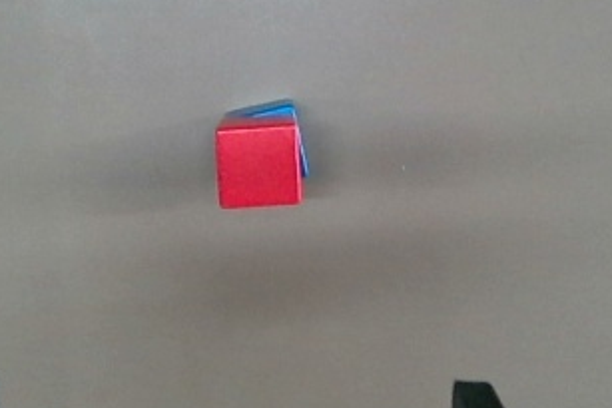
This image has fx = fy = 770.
<question>how wide is the red block, more than 0.02 meters?
[A] Yes [B] No</question>
<answer>[A] Yes</answer>
<question>How far is the red block from where the picture was taken?
[A] 0.277 meters [B] 0.170 meters [C] 0.452 meters</question>
<answer>[C] 0.452 meters</answer>
